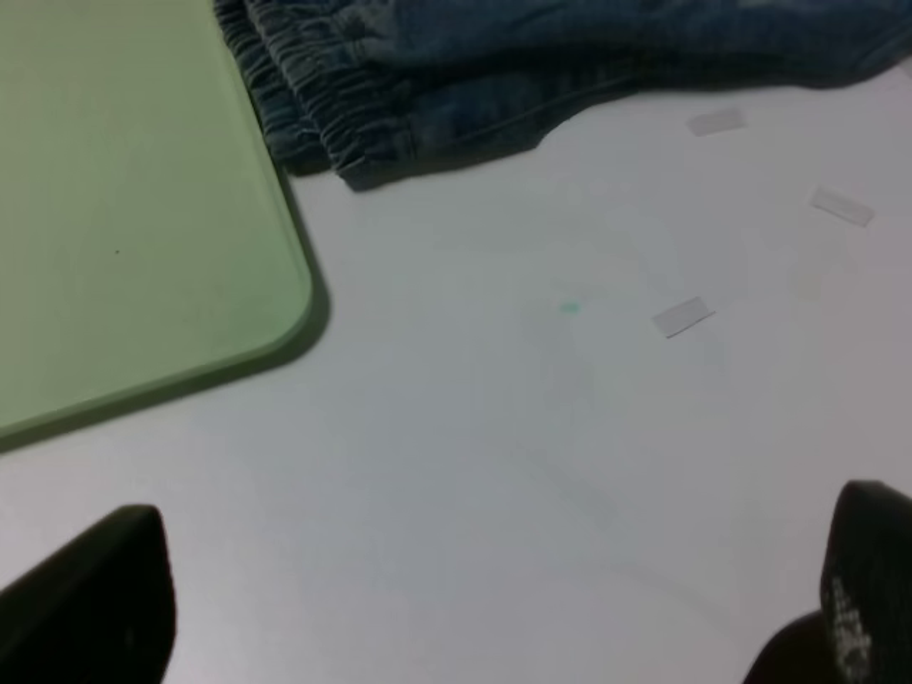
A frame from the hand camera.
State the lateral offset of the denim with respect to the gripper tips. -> 39 millimetres left
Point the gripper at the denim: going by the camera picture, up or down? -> Up
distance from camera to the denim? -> 391 millimetres
